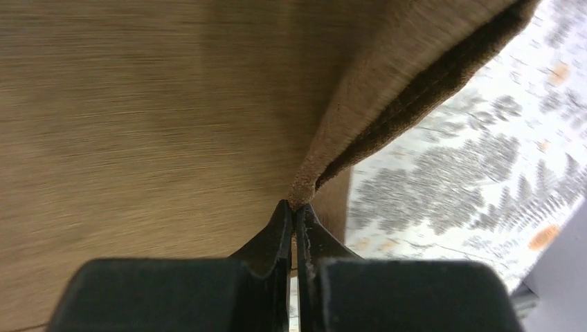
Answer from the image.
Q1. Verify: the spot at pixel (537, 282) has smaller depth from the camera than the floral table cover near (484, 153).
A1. Nope

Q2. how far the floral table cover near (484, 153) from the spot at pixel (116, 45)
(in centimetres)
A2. They're about 25.9 centimetres apart.

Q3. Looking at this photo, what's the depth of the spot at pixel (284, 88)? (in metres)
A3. 0.161 metres, roughly.

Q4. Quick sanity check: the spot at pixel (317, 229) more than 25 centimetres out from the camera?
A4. Nope

